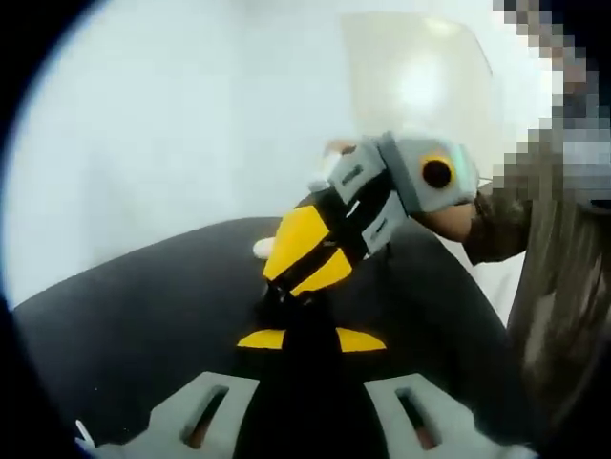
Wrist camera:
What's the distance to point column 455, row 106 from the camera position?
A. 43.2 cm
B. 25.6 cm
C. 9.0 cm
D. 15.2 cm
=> A. 43.2 cm
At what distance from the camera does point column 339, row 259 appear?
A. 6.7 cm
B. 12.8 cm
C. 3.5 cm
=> B. 12.8 cm
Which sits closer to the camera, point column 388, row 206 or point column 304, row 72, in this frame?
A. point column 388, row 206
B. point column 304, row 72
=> A. point column 388, row 206
